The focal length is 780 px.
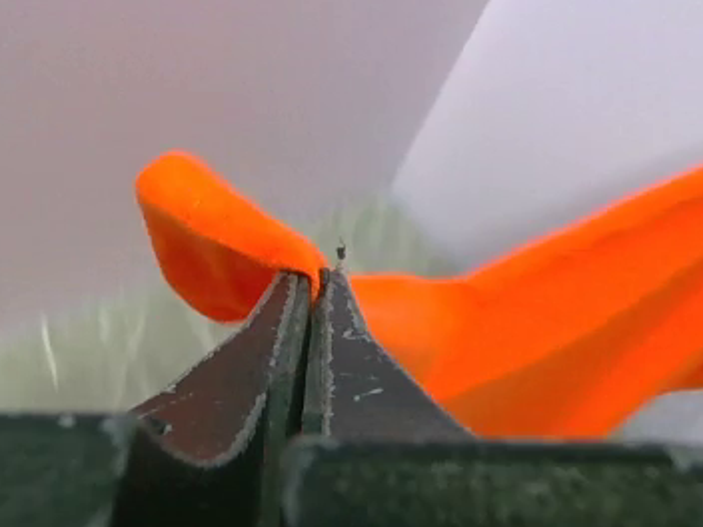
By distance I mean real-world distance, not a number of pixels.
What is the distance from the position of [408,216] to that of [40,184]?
0.553m

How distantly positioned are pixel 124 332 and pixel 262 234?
63.2 centimetres

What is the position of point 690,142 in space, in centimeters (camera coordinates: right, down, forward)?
(34.2, -12.2, 78.1)

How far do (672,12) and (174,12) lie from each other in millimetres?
487

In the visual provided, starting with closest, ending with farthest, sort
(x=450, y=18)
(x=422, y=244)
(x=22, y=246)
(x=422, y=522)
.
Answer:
1. (x=422, y=522)
2. (x=22, y=246)
3. (x=450, y=18)
4. (x=422, y=244)

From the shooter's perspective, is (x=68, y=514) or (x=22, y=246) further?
(x=22, y=246)

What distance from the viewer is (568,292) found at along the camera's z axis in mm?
319

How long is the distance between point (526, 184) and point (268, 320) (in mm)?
845

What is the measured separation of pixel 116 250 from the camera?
2.383 ft

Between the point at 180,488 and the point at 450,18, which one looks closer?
the point at 180,488

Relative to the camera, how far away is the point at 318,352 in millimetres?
104

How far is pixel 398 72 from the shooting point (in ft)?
2.809

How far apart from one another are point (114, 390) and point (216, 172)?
221 millimetres

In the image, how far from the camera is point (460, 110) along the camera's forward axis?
3.115ft

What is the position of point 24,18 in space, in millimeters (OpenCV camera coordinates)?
(-203, -152, 471)

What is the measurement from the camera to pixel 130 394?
0.709 metres

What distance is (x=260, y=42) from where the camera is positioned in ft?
2.135

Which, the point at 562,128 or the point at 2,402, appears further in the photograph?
the point at 562,128

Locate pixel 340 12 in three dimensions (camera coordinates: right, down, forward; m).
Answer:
(-0.010, -0.229, 0.697)

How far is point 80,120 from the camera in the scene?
0.571 meters

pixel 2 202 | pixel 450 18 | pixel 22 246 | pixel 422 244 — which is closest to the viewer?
pixel 2 202

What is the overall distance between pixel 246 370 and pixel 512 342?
0.674 ft

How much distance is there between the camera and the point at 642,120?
80.5cm
